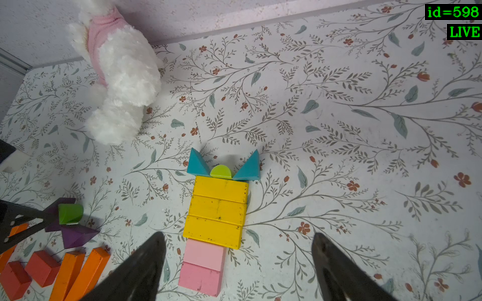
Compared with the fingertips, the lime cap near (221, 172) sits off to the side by 2.9 cm left.
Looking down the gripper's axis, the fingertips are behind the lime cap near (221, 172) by 15.7 cm.
